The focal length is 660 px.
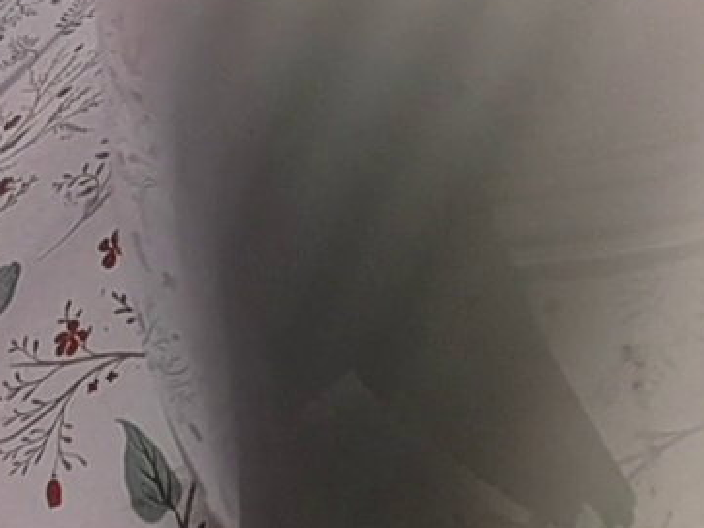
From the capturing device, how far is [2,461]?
0.169m

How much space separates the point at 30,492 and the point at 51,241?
0.096 m

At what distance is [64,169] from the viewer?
0.251 meters

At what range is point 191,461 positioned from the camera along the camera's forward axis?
15.3 cm

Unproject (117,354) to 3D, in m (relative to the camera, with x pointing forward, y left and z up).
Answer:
(0.181, 0.068, -0.025)

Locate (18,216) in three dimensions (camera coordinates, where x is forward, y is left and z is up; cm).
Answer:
(24.2, 13.4, 1.8)

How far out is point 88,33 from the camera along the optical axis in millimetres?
336

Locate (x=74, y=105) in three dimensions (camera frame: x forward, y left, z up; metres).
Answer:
(0.284, 0.130, 0.072)

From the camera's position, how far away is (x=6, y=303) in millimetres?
211

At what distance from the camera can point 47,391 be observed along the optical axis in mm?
181

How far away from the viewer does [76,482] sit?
158mm

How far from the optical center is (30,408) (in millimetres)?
179

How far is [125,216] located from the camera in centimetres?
22.0
